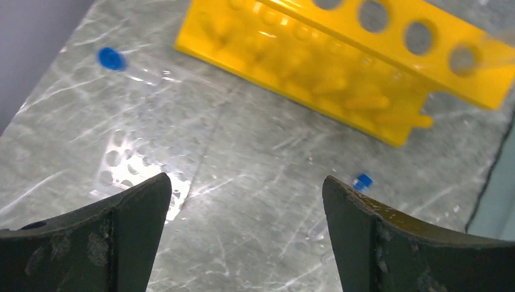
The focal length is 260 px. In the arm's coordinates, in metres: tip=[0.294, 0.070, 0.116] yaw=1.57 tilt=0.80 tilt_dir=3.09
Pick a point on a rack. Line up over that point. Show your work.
Rack: at (340, 73)
Spot straight below the gripper: (245, 155)
Error right in the image ≈ 0.085 m
Error up in the image ≈ 0.077 m
Image right, in the arm's axes = (cos(yaw), sin(yaw)) = (cos(1.57), sin(1.57)) = (0.001, 1.000)
Image up, in the arm's axes = (-sin(yaw), cos(yaw)) = (-1.000, 0.001)
Move = error right × image right + error up × image up = 0.085 × (0.001, 1.000) + 0.077 × (-1.000, 0.001) = (-0.077, 0.085) m
Goal = tip + move = (0.294, 0.070) + (-0.077, 0.085) = (0.217, 0.155) m
Distance to move = √((-0.077)² + 0.085²) = 0.115 m
Already lined up (within 0.02 m)? 0.115 ≥ 0.02, so no
